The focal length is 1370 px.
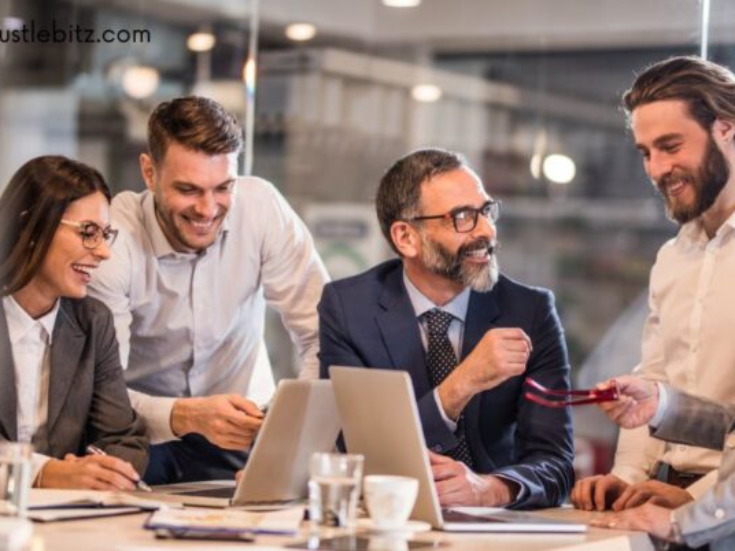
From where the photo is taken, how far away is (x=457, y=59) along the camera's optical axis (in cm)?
738

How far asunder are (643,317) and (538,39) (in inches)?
61.0

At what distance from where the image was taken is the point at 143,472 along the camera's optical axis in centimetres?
307

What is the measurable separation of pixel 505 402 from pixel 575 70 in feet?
13.4

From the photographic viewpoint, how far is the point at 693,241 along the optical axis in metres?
3.20

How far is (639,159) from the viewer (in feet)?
20.6

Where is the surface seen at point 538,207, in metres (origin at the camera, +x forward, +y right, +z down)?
(7.13, 0.89, -0.36)

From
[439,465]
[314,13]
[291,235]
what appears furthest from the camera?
[314,13]

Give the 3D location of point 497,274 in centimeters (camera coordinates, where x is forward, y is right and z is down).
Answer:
(318, 30, 0)

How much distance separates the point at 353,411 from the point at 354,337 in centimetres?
60

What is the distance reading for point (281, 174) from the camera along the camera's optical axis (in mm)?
7450

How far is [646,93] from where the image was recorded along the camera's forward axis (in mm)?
3271

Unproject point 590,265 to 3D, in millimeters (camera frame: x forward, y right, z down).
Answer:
(6960, 1141, -53)

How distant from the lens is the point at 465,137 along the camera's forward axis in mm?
7426

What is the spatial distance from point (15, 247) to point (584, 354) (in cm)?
410

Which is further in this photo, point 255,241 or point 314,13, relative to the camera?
point 314,13

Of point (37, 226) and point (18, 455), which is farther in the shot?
point (37, 226)

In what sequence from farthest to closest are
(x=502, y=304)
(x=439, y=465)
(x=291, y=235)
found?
(x=291, y=235) → (x=502, y=304) → (x=439, y=465)

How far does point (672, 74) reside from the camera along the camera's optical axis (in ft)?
10.7

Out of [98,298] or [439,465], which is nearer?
[439,465]

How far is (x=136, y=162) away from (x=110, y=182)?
19 centimetres

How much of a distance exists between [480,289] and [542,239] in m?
4.02

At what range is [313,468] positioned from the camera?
85.5 inches
